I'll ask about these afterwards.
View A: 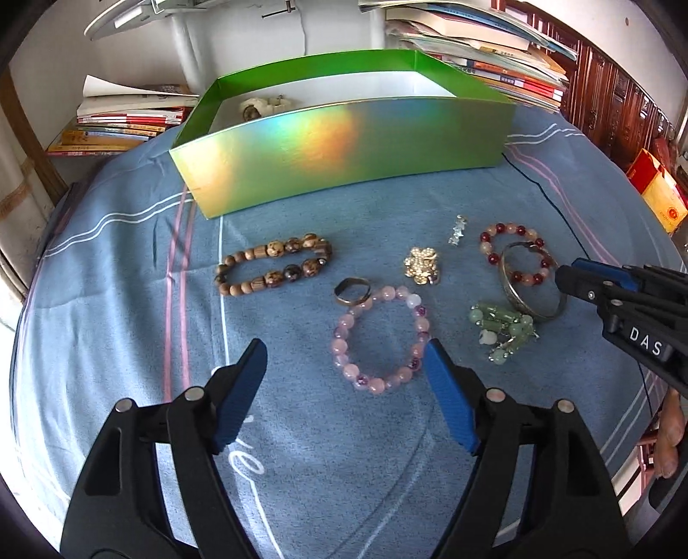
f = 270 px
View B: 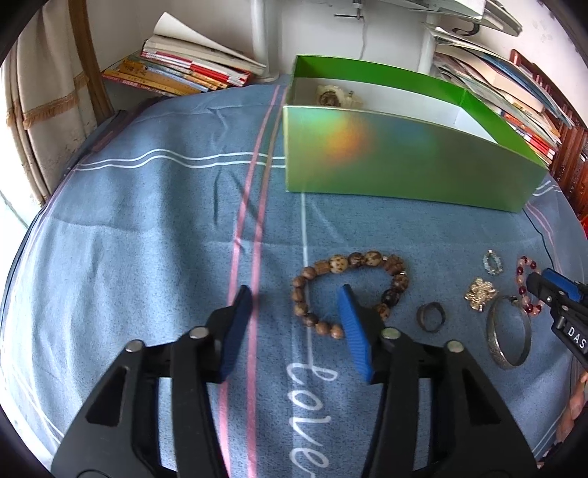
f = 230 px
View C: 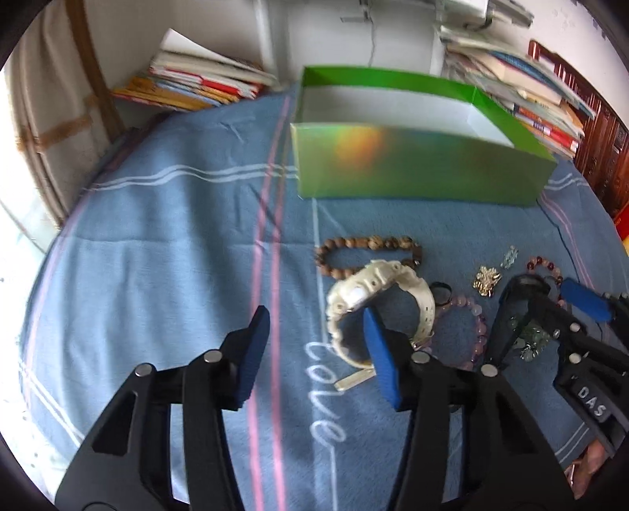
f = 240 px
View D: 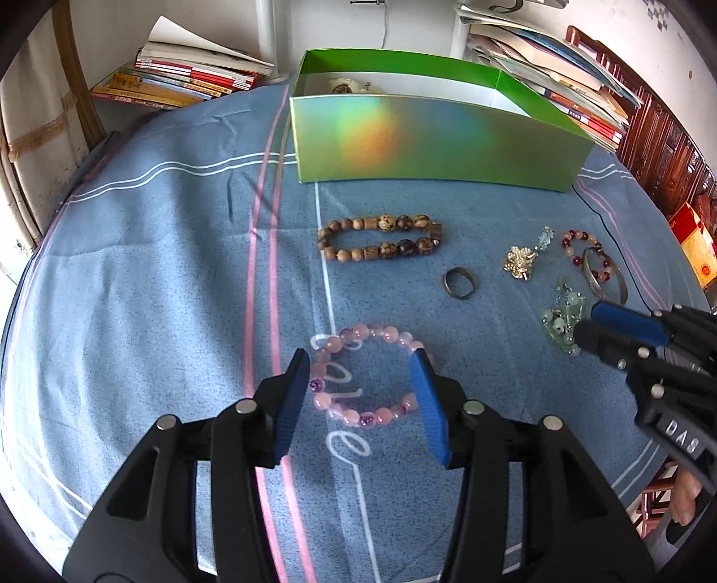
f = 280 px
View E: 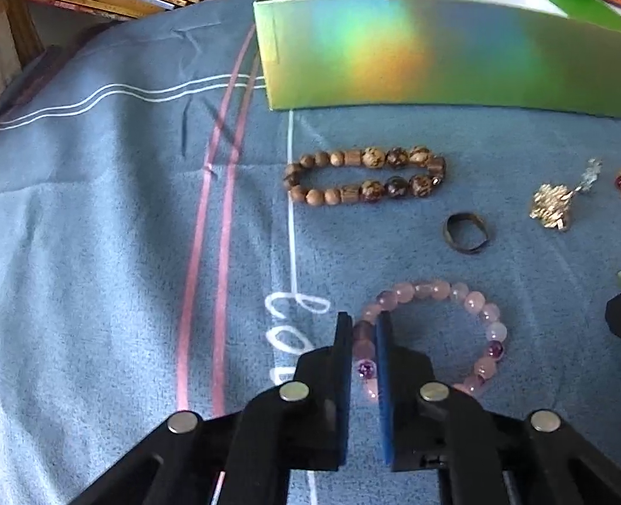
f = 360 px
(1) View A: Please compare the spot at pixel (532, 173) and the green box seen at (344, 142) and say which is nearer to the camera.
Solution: green box seen at (344, 142)
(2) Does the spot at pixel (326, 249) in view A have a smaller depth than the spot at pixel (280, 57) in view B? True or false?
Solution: true
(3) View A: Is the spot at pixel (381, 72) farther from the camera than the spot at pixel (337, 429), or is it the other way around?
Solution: spot at pixel (381, 72)
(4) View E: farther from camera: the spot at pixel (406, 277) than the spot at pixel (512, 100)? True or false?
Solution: false
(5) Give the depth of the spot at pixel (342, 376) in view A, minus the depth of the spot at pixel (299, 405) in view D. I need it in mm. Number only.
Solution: 34
